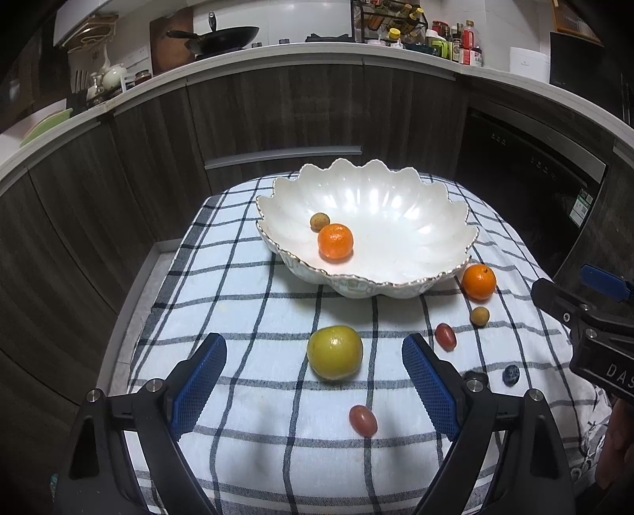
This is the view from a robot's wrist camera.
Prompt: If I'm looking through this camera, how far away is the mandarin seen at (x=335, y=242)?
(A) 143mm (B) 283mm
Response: B

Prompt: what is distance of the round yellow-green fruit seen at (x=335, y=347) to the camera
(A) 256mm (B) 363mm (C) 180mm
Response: C

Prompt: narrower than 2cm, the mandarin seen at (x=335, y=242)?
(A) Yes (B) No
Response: B

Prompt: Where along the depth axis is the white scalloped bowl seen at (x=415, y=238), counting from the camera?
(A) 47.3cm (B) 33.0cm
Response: B

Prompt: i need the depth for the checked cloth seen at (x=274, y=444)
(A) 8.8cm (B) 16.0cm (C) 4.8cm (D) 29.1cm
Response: B

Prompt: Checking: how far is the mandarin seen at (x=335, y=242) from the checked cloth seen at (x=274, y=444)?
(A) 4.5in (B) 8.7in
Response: B

